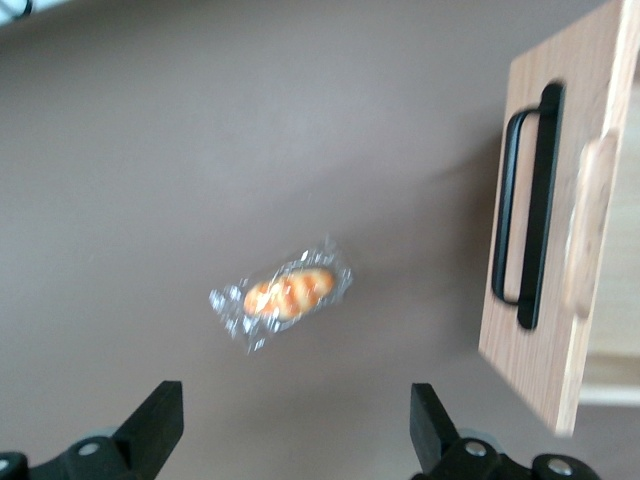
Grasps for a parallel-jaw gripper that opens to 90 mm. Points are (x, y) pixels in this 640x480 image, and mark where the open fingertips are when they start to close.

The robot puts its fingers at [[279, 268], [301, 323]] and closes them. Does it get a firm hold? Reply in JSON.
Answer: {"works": true}

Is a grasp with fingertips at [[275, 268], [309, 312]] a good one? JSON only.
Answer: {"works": true}

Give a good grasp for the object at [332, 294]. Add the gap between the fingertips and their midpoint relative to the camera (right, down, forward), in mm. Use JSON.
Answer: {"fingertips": [[269, 271], [302, 323]], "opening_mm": 90, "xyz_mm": [-52, 74, 549]}

